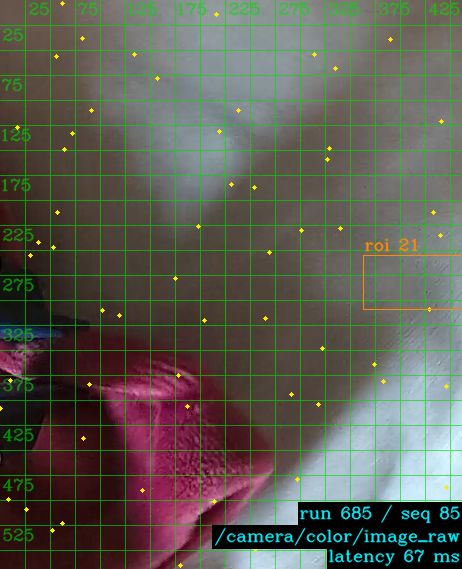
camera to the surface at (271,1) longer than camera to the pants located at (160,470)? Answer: yes
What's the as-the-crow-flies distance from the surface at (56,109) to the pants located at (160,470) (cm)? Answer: approx. 13 cm
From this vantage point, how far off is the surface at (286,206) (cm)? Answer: approx. 15 cm
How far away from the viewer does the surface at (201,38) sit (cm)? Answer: approx. 16 cm
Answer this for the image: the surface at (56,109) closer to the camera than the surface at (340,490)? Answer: no
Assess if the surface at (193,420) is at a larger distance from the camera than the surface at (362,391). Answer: no
